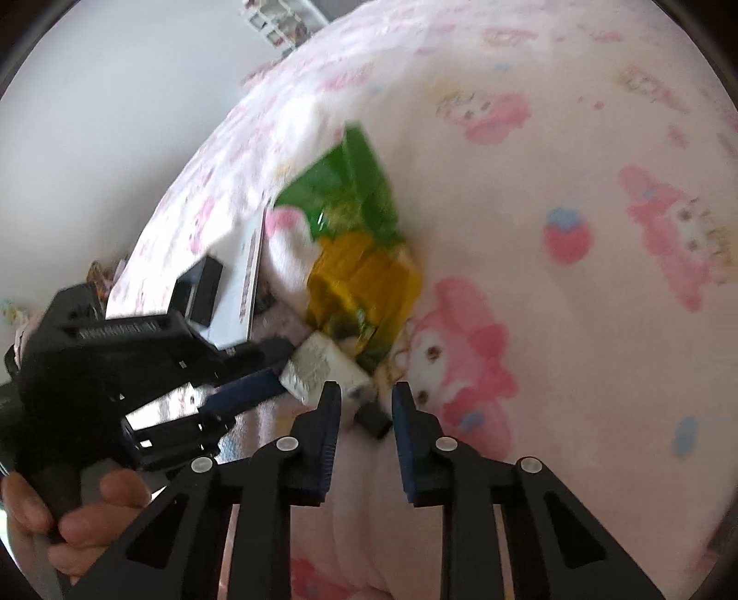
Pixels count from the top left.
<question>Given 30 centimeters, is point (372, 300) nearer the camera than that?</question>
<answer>Yes</answer>
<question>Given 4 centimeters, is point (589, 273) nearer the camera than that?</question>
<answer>No</answer>
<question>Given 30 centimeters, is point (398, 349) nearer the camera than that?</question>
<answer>Yes</answer>
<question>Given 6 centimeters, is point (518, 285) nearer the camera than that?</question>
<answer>No</answer>
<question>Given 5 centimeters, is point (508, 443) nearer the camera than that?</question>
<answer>No</answer>
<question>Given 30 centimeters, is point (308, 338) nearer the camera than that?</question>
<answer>Yes</answer>
